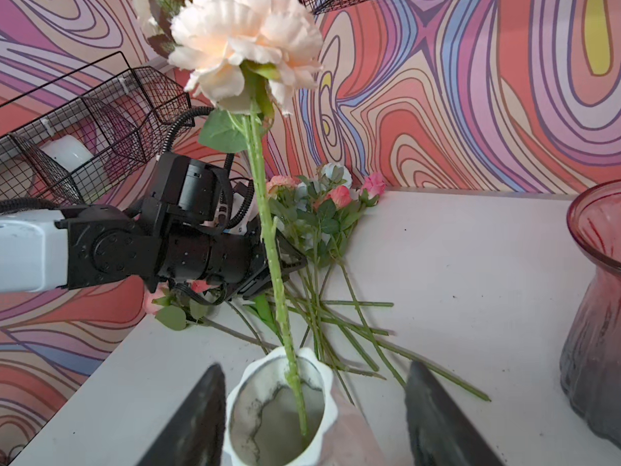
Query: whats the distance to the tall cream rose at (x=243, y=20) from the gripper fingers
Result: 0.140 meters
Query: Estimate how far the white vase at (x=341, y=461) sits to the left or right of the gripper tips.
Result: 0.020 meters right
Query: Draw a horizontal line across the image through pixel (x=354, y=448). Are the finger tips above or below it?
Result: above
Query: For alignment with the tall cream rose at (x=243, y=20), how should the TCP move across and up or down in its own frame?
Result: 0.028 meters left, 0.081 meters up
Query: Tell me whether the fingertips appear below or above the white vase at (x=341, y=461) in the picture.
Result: above
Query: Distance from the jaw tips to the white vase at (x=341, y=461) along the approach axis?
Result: 0.043 meters
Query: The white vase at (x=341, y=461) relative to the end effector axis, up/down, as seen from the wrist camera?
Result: 0.125 meters down
